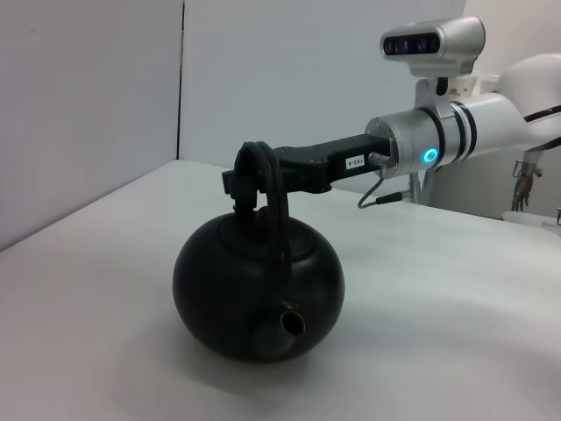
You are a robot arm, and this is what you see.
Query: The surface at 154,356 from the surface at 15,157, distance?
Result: Approximately 26.4 cm.
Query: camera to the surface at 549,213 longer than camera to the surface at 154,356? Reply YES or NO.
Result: YES.
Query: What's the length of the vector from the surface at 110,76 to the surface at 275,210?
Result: Approximately 40.0 cm.
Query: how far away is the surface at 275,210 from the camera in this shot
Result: Approximately 36.3 cm.
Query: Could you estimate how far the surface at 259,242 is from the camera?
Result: Approximately 38.7 cm.
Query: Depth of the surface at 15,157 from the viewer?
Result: Approximately 53.6 cm.
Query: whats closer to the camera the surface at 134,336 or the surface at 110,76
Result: The surface at 134,336.
